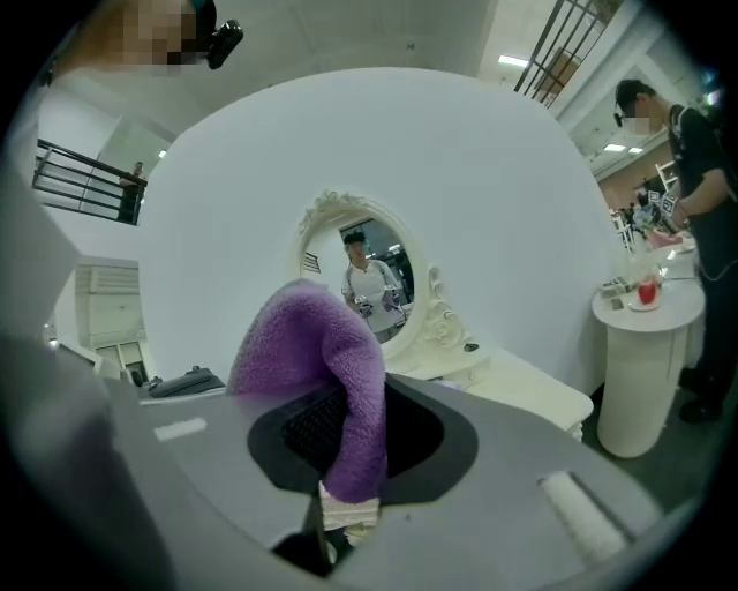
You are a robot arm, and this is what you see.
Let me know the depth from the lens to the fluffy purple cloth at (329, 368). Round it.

Somewhere near 10 centimeters.

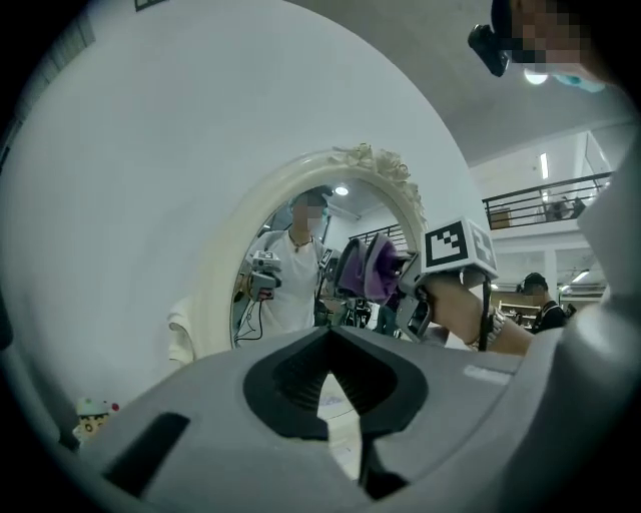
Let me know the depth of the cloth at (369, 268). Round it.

Somewhere near 26 centimeters.

